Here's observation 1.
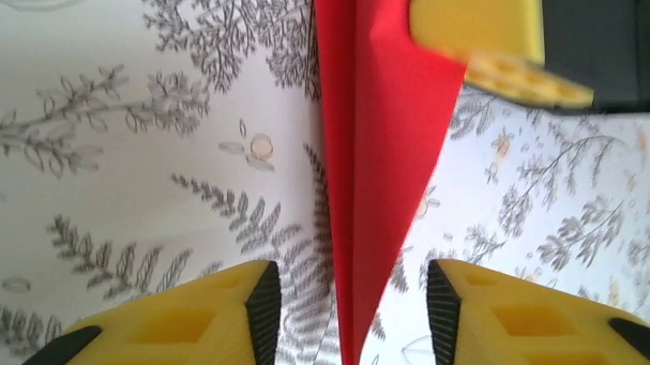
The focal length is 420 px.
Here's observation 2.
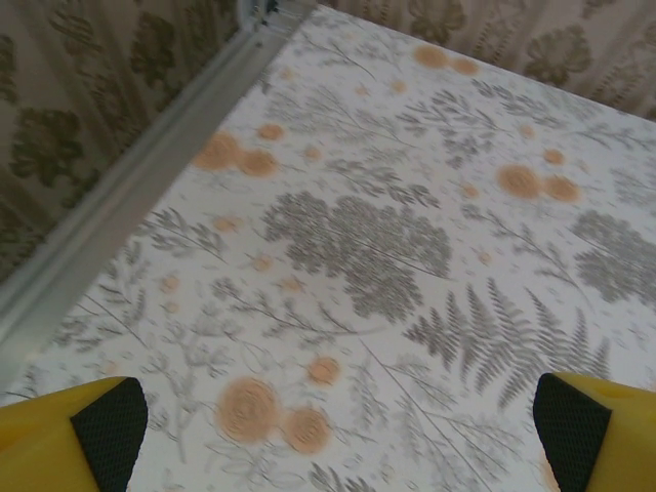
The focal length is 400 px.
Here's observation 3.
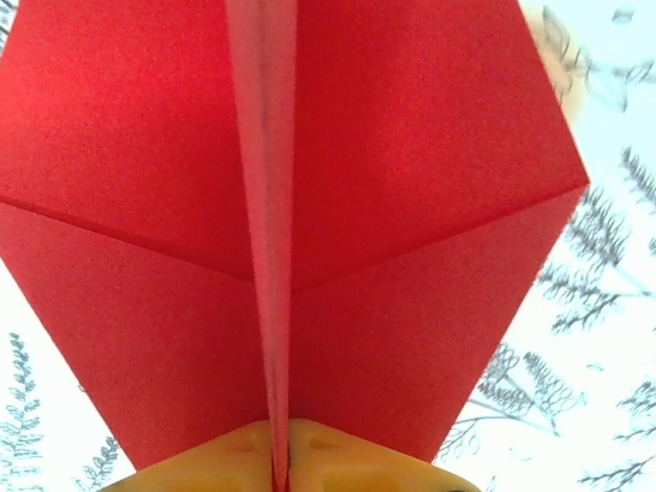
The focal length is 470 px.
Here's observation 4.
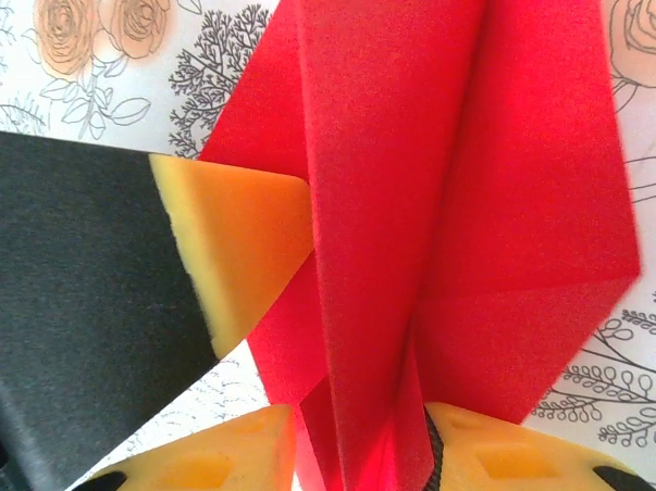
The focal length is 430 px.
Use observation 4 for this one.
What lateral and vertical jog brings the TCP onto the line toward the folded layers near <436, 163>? 0.6 inches to the right and 2.1 inches up in the gripper frame.
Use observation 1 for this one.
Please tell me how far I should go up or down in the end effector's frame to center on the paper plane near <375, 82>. Target offset 1.1 inches up.
